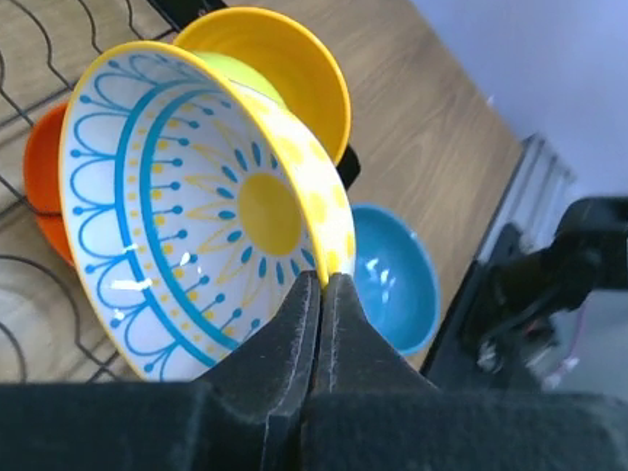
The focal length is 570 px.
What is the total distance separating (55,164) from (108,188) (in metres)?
0.104

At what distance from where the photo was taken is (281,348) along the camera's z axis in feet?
0.313

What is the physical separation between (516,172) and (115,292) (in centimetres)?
60.4

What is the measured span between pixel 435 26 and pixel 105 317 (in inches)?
25.79

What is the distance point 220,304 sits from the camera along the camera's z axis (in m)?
0.215

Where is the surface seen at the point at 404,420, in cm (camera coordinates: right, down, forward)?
(0.5, 1.1, 3.3)

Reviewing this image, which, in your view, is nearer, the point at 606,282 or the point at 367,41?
the point at 606,282

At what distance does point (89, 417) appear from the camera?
34mm

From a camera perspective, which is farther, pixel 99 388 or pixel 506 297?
pixel 506 297

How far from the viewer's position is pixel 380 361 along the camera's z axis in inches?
3.49

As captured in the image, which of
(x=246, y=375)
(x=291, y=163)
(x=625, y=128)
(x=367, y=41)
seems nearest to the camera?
(x=246, y=375)

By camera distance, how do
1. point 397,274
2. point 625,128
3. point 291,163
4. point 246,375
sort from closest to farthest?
point 246,375 < point 291,163 < point 397,274 < point 625,128

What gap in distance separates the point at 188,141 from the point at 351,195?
11.87 inches

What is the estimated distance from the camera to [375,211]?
44.1 centimetres

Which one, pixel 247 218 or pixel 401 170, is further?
pixel 401 170

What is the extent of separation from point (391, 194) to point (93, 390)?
0.505 metres

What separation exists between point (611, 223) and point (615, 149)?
31.8cm

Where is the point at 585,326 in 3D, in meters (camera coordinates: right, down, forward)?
(0.319, 0.107, 0.650)

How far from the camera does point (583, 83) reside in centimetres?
69.9

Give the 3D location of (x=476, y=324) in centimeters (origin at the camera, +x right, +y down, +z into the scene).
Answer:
(15.1, 8.3, 52.3)

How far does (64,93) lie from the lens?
0.364m

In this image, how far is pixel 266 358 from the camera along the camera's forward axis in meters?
0.091

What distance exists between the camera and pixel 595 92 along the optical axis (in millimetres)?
699
